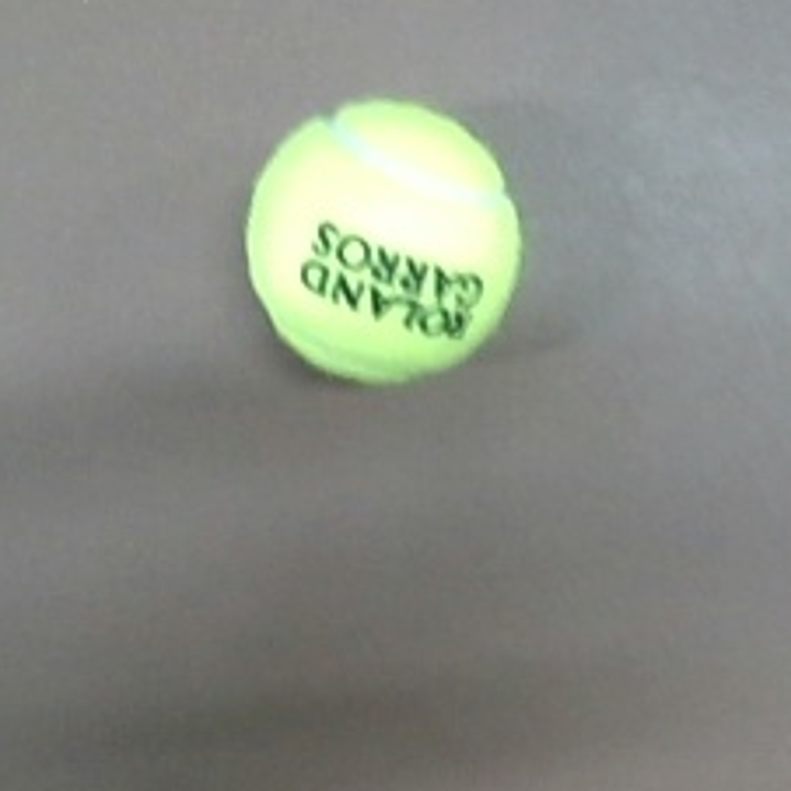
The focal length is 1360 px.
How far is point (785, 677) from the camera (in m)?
0.40
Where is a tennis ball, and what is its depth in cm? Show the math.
Location: (383, 229)
Edge pixels: (334, 114), (431, 373)
Size in pixels = sqrt((431 - 334)^2 + (373 - 114)^2) = 277 px
Physical size: about 6.7 cm
Distance = focal length * physical size / size in pixels = 1360 * 6.7 / 277 = 32.9 cm
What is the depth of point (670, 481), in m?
0.39
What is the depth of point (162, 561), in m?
0.39
